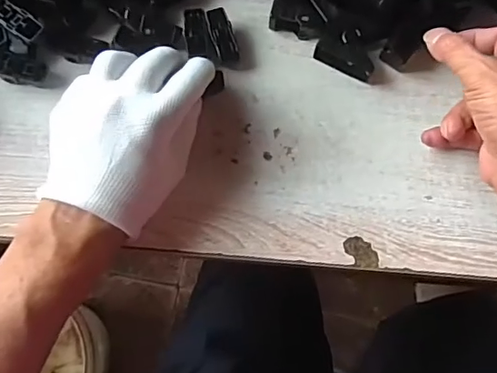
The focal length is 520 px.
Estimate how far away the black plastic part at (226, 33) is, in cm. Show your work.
Endpoints: (214, 8), (233, 65)
Physical size ≈ 4.9 cm
Size in pixels = √((233 − 214)² + (65 − 8)²) = 60 px
Depth = focal length × physical size / size in pixels = 520 × 4.9 / 60 = 42.5 cm
